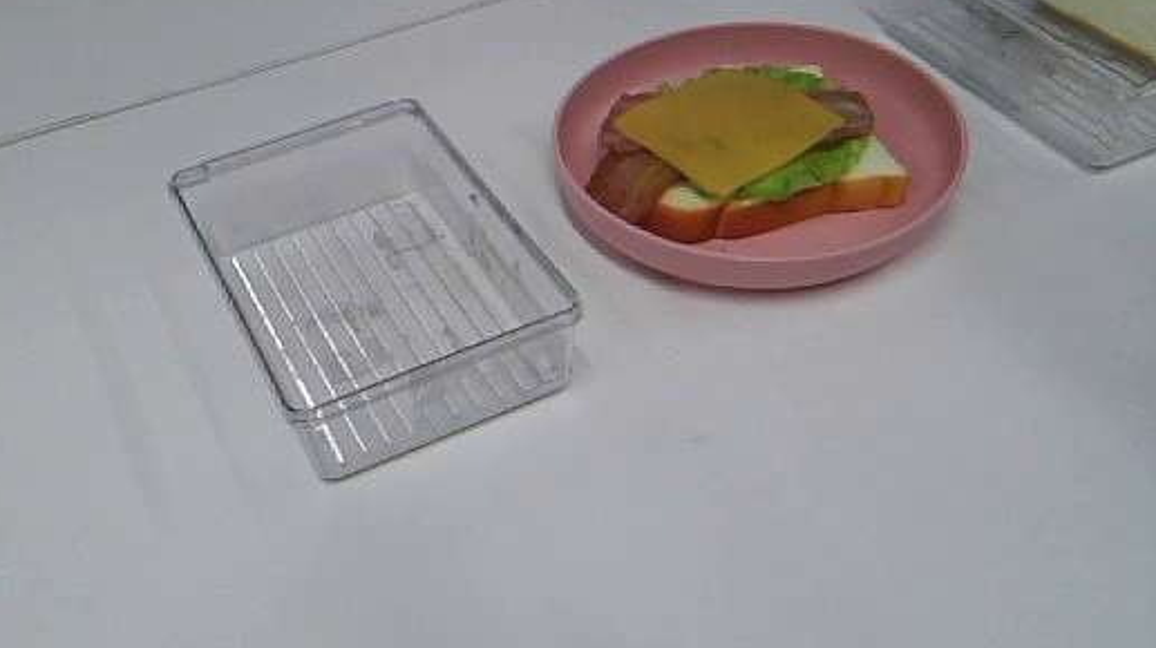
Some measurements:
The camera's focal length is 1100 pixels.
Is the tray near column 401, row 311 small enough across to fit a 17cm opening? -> yes
